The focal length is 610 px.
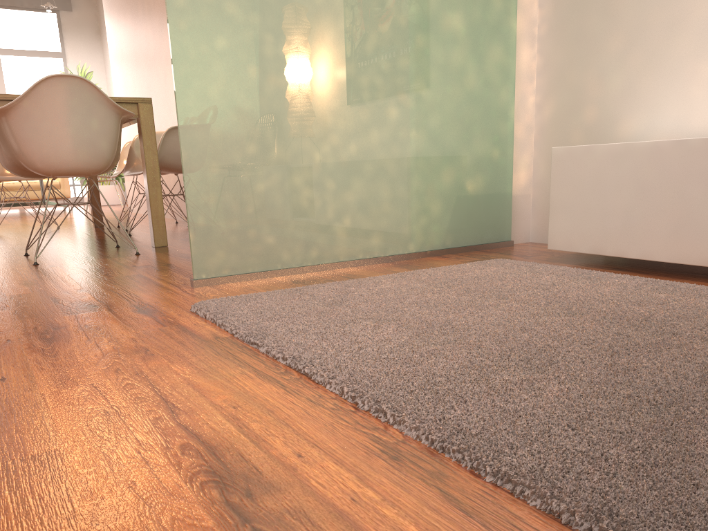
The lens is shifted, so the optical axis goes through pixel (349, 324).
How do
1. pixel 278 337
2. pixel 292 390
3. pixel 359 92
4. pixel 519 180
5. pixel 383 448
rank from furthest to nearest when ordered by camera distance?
1. pixel 519 180
2. pixel 359 92
3. pixel 278 337
4. pixel 292 390
5. pixel 383 448

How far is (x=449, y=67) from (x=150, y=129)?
1710mm

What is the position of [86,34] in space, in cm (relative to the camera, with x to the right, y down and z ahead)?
(-445, -492, 1034)

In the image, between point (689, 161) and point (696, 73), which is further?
point (696, 73)

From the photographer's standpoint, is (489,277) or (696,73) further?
(696,73)

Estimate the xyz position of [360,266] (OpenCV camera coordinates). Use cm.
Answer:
(5, -24, 251)

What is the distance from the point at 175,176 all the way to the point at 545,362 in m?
5.03

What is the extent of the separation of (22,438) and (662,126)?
97.6 inches

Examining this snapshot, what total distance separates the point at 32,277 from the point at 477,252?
1.93 metres

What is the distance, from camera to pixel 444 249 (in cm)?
274

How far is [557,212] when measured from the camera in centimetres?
236

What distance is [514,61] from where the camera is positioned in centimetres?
276

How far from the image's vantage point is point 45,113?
2.83 m

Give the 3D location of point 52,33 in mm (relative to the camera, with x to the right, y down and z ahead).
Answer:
(-4897, -4811, 10080)

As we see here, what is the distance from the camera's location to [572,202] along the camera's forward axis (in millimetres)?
2297

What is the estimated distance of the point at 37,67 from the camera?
396 inches

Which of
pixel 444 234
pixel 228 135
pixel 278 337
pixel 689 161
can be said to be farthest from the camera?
pixel 444 234

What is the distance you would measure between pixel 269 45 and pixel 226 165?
0.45m

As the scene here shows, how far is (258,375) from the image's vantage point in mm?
1198

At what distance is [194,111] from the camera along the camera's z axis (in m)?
2.07

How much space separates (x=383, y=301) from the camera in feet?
5.64

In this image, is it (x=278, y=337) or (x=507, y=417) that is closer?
(x=507, y=417)

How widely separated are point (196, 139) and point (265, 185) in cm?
29
